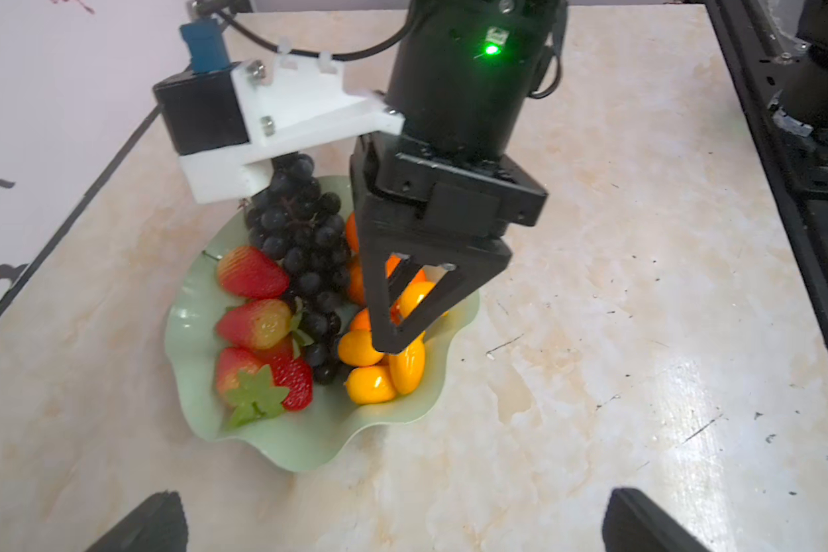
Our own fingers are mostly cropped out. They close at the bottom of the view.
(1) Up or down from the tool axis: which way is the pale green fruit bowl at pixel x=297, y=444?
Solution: Down.
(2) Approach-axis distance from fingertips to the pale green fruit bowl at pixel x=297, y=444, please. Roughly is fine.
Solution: Around 14 cm.
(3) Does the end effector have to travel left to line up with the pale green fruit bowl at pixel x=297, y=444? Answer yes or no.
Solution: Yes.
